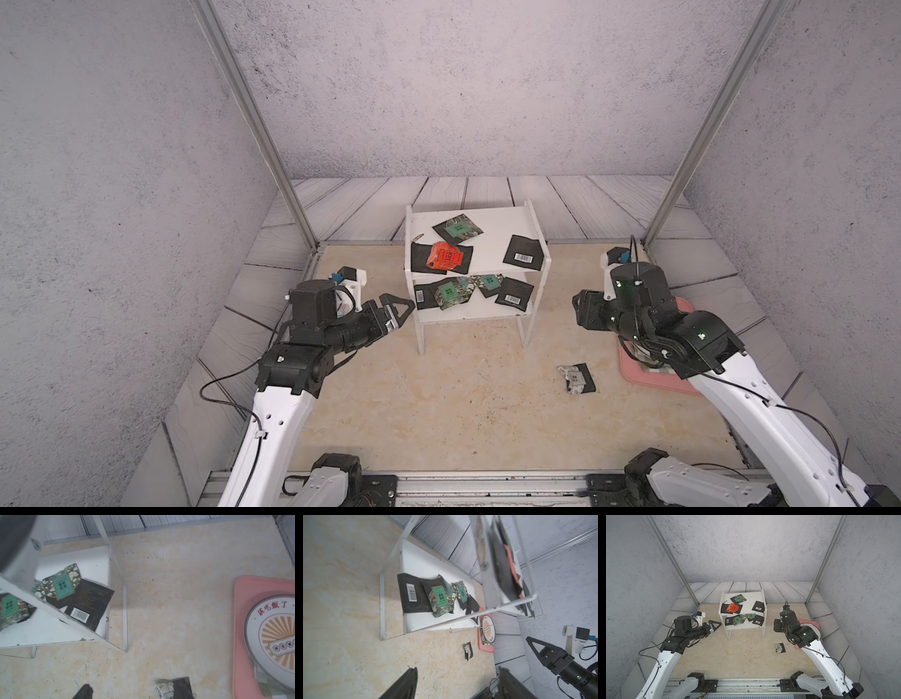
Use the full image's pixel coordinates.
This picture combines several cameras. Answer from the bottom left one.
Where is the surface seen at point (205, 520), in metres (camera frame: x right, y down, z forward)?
(0.197, -0.277, 0.523)

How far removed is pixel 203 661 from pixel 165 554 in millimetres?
306

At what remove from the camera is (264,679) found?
13.02 inches

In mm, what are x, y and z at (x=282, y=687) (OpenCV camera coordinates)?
(254, 142, 315)

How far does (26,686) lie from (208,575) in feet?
1.92

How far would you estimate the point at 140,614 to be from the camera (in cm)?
42.2

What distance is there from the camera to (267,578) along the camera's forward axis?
0.41 m

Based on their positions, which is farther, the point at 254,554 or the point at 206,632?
the point at 254,554

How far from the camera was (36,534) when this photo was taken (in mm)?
111

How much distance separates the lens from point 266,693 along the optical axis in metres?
0.33

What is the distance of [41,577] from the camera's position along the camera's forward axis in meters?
0.30

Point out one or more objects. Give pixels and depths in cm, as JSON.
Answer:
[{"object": "pink rectangular tray", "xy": [239, 644], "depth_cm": 36.9}]

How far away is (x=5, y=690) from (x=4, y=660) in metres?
0.08

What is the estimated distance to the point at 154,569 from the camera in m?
0.47

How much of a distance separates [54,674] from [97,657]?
12.8 centimetres

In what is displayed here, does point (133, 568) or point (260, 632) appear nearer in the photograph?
point (260, 632)

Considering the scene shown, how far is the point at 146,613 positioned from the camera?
1.379ft

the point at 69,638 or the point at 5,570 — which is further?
the point at 69,638
